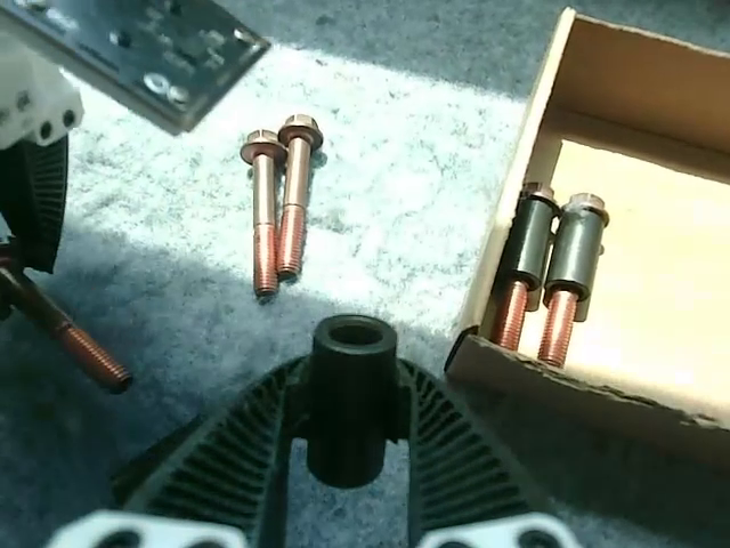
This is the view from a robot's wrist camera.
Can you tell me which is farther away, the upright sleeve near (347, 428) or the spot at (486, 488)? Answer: upright sleeve near (347, 428)
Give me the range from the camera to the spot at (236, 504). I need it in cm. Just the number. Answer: 7.9
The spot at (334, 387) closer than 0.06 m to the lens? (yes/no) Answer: No
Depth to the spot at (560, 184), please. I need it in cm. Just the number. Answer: 23.5
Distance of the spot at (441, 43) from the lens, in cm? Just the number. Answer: 27.5
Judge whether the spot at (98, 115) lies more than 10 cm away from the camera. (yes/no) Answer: Yes
